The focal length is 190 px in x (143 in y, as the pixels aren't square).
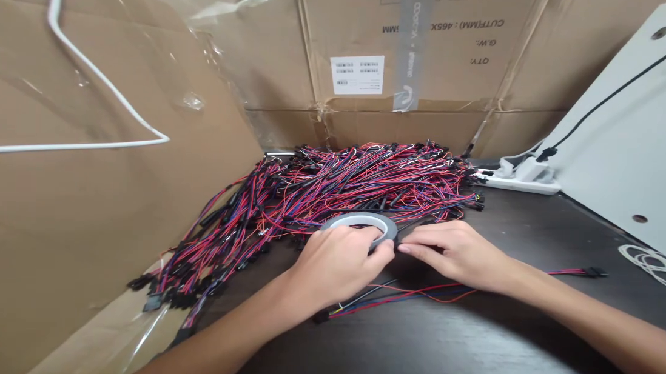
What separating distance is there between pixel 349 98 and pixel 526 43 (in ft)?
1.01

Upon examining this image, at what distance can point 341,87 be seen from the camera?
0.37 metres

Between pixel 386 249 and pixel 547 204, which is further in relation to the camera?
pixel 547 204

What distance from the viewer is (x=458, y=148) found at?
0.43 metres

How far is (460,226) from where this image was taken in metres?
0.18

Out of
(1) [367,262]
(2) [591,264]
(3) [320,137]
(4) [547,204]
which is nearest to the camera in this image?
(1) [367,262]

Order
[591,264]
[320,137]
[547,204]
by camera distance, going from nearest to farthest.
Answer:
[591,264] < [547,204] < [320,137]

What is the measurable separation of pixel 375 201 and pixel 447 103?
0.971 ft

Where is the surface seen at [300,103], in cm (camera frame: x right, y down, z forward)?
(-7.2, -25.2, 42.8)

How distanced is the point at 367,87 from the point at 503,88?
0.25m

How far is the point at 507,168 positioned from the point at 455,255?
32.7 cm

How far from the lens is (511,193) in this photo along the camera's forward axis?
34.8cm

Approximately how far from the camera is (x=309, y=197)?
352 mm

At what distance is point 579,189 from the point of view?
30.6 cm

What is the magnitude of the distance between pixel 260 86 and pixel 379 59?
261 millimetres

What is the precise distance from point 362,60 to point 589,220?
0.55 meters

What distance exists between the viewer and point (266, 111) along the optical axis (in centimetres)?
47.2

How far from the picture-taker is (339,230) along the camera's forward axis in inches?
7.98

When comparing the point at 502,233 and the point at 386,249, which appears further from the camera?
the point at 502,233

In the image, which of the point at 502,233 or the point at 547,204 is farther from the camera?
the point at 547,204

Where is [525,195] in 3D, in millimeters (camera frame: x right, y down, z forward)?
(390, 23, 342)

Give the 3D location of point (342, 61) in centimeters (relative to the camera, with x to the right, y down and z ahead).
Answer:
(1.8, -31.2, 33.3)

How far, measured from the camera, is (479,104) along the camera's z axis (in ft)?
1.06
